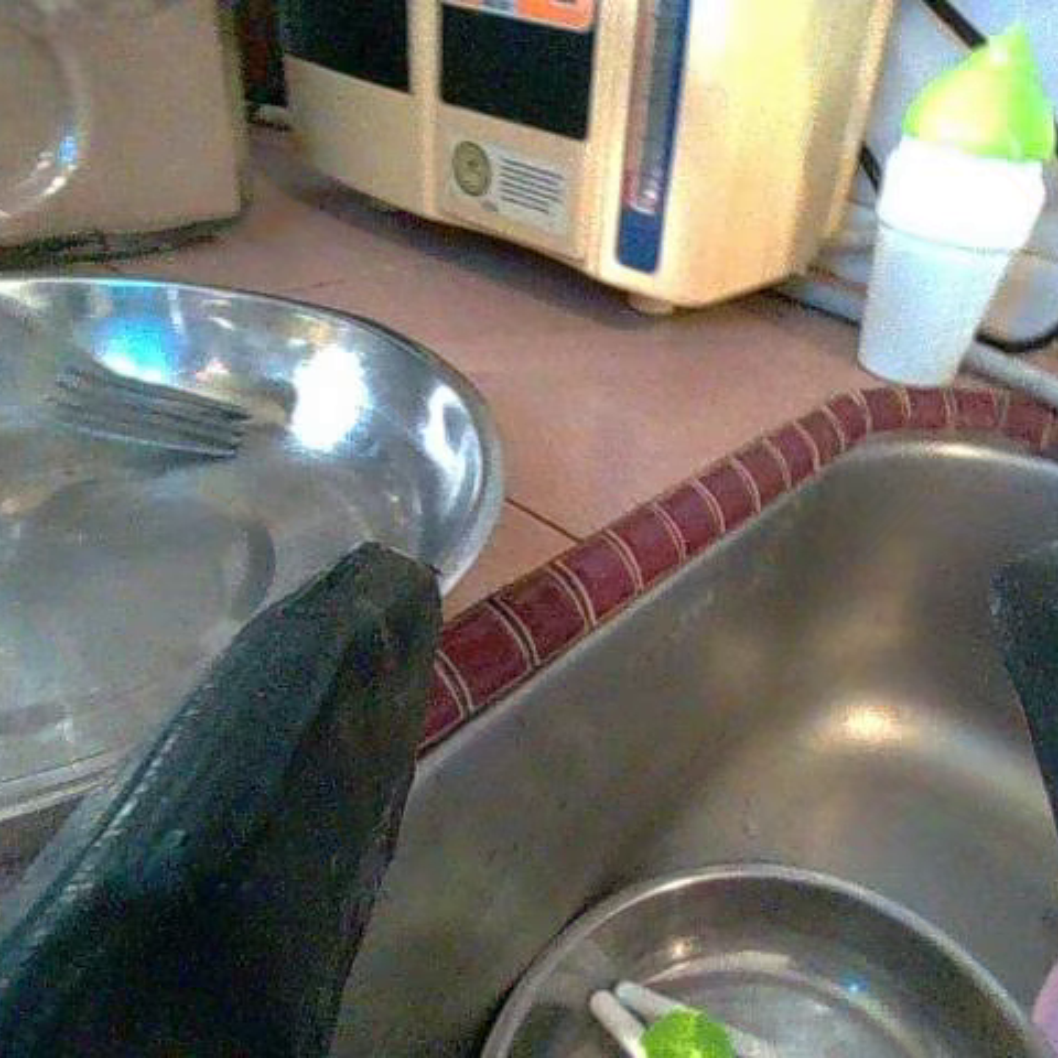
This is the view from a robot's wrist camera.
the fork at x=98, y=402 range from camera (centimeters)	22
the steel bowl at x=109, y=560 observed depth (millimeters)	193
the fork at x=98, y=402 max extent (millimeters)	48
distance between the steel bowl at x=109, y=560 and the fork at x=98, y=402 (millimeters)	50
